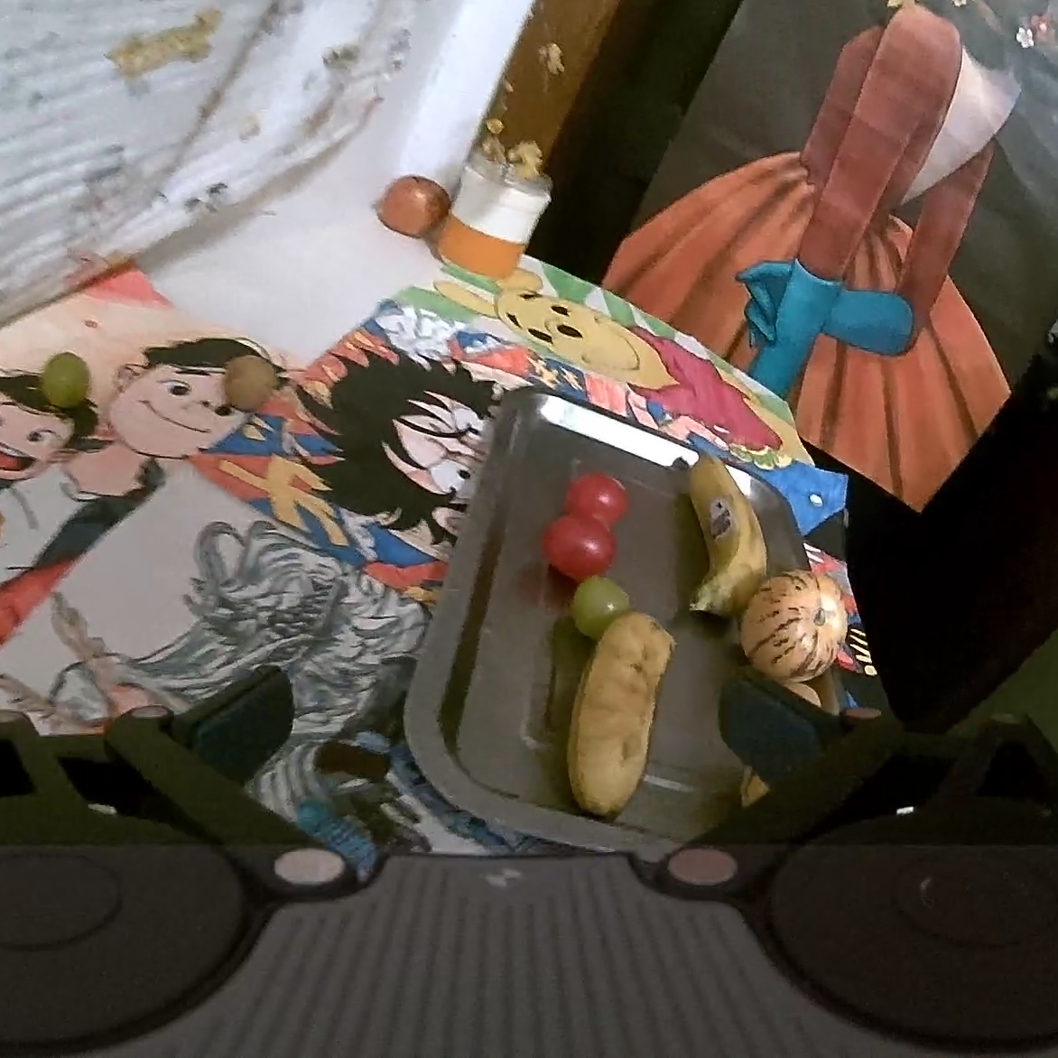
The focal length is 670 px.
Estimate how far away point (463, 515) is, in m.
0.32
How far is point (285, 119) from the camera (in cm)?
37.3
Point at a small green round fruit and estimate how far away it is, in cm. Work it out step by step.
Location: (597, 603)
Opposite edges: (575, 624), (617, 585)
Size in the image = sqrt((617 - 575)^2 + (624 - 585)^2) = 57 px
Real size ≈ 2.5 cm
Distance from the camera = focal length * real size / size in the image = 670 * 2.5 / 57 = 29.4 cm
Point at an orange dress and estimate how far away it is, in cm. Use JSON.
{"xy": [907, 416], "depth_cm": 83.3}
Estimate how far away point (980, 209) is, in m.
0.66
